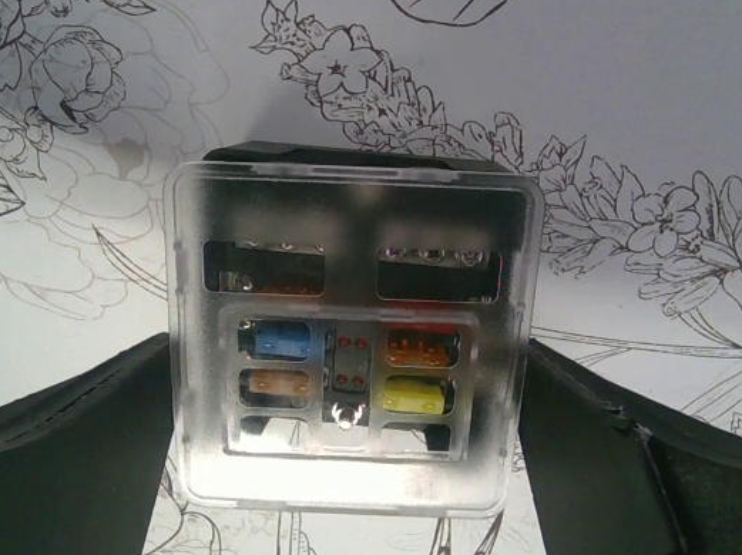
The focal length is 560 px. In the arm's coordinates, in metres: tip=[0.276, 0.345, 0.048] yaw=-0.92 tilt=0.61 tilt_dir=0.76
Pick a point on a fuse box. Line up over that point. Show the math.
Fuse box: pixel (351, 303)
Where the gripper would land: (332, 349)
Gap right in the picture ≈ 0.007 m
Gap up in the picture ≈ 0.019 m
Picture right, in the arm's axes = (cos(yaw), sin(yaw)) = (cos(-0.92), sin(-0.92)) = (0.606, -0.796)
Picture up, in the arm's axes = (-sin(yaw), cos(yaw)) = (0.796, 0.606)
Move = gap right × picture right + gap up × picture up = 0.007 × (0.606, -0.796) + 0.019 × (0.796, 0.606) = (0.019, 0.006) m
Goal = tip + move = (0.276, 0.345) + (0.019, 0.006) = (0.295, 0.351) m
Distance to move = √(0.019² + 0.006²) = 0.01992 m
Lined up to begin with (within 0.02 m)? 0.01992 < 0.02, so yes
